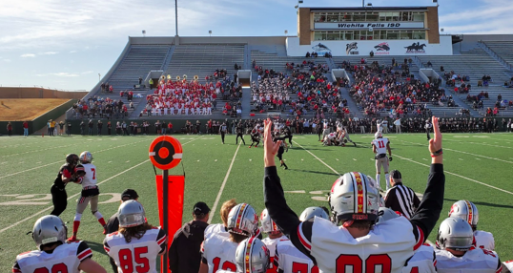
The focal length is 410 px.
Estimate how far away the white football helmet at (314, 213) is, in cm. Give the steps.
Edges: (299, 216), (328, 214)
Actual size ~ 25.7 cm
Apparent size = sqrt((328 - 299)**2 + (216 - 214)**2) = 29 px
Distance = focal length * actual size / apparent size = 410 * 25.7 / 29 = 363.3 cm
